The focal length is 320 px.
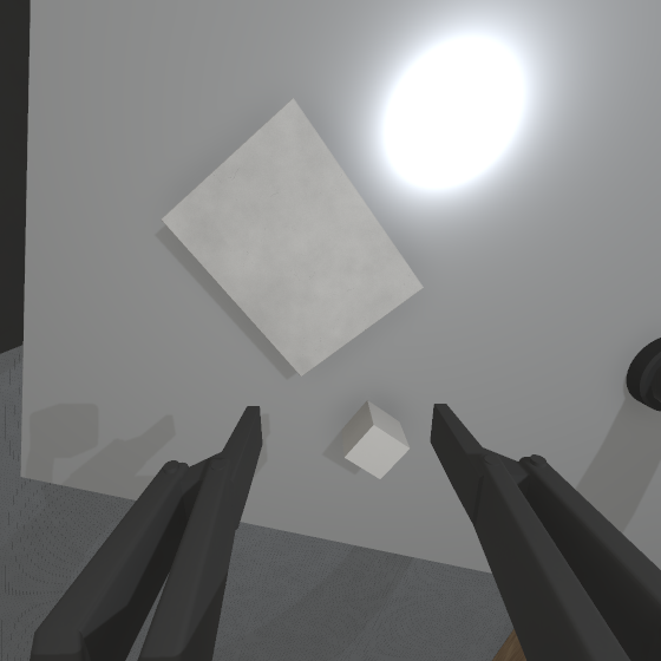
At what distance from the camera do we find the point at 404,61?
280 mm

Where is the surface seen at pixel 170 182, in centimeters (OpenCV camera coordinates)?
(-15.0, -13.9, 30.4)

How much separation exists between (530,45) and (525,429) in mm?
391

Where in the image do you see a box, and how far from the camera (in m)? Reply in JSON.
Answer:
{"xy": [293, 242], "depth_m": 0.289}

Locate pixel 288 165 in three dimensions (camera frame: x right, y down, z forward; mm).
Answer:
(-35, -137, 270)

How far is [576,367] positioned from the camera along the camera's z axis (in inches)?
14.75

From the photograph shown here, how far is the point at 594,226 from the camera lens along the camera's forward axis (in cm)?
32.7

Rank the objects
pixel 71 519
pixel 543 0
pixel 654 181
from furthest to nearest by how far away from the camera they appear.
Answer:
1. pixel 71 519
2. pixel 654 181
3. pixel 543 0

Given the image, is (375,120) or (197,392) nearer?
(375,120)

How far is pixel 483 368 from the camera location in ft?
1.221

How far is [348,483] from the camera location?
417 mm

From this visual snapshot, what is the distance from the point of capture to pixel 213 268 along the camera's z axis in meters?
0.294

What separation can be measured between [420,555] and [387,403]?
0.252 m

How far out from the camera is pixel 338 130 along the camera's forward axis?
295 mm

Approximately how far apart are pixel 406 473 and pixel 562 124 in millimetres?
407

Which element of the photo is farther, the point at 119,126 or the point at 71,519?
the point at 71,519

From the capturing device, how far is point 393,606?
1389 millimetres

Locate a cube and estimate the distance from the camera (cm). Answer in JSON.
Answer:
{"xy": [373, 440], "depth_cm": 33.9}

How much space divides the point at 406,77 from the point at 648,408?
0.463 m
